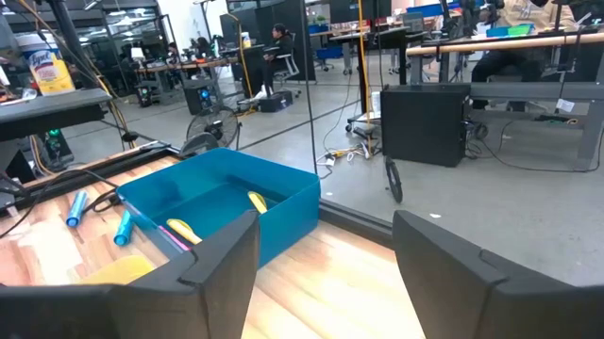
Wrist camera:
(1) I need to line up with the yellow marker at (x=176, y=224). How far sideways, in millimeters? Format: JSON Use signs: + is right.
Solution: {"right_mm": -182}
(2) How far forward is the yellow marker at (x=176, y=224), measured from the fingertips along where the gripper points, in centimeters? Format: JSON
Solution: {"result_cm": 28}
